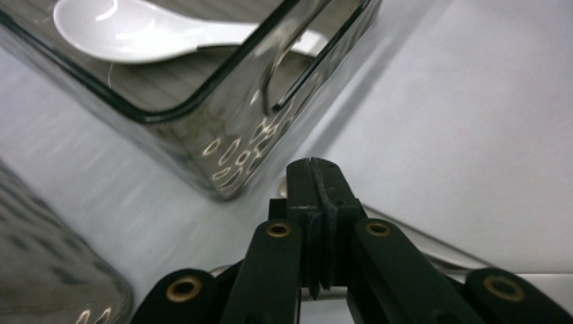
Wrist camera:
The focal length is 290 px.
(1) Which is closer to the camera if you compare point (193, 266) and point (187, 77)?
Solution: Point (193, 266)
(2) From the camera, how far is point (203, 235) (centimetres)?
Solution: Approx. 12.9 cm
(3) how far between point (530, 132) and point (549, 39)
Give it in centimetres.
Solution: Approx. 7.0 cm
